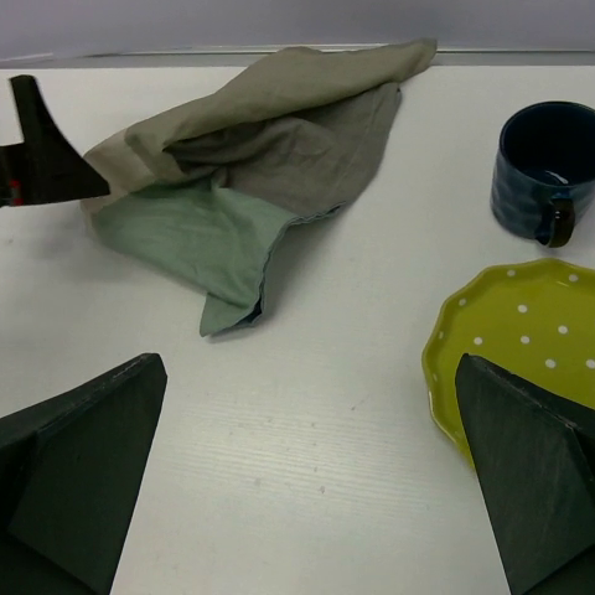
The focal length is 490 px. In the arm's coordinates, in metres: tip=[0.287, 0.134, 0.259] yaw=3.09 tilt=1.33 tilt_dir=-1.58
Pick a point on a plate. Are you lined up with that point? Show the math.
Plate: pixel (568, 327)
Spot straight below the gripper: (369, 474)
Gap right in the picture ≈ 0.166 m
Gap up in the picture ≈ 0.107 m
Picture right, in the arm's axes = (cos(yaw), sin(yaw)) = (cos(3.09), sin(3.09)) = (-0.999, 0.052)
Picture up, in the arm's axes = (-sin(yaw), cos(yaw)) = (-0.052, -0.999)
Move = gap right × picture right + gap up × picture up = 0.166 × (-0.999, 0.052) + 0.107 × (-0.052, -0.999) = (-0.171, -0.098) m
Target = tip + move = (0.287, 0.134) + (-0.171, -0.098) = (0.116, 0.036) m
Length of the move = √((-0.171)² + (-0.098)²) = 0.197 m
Lined up (within 0.02 m)? 0.197 ≥ 0.02, so no
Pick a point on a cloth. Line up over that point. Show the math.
Cloth: pixel (210, 179)
Spot straight below the gripper: (369, 474)
Gap right in the picture ≈ -0.147 m
Gap up in the picture ≈ 0.289 m
Picture right, in the arm's axes = (cos(yaw), sin(yaw)) = (cos(3.09), sin(3.09)) = (-0.999, 0.052)
Picture up, in the arm's axes = (-sin(yaw), cos(yaw)) = (-0.052, -0.999)
Move = gap right × picture right + gap up × picture up = -0.147 × (-0.999, 0.052) + 0.289 × (-0.052, -0.999) = (0.132, -0.296) m
Target = tip + move = (0.287, 0.134) + (0.132, -0.296) = (0.419, -0.162) m
Length of the move = √(0.132² + (-0.296)²) = 0.324 m
Lined up before moving (within 0.02 m)? 0.324 ≥ 0.02, so no
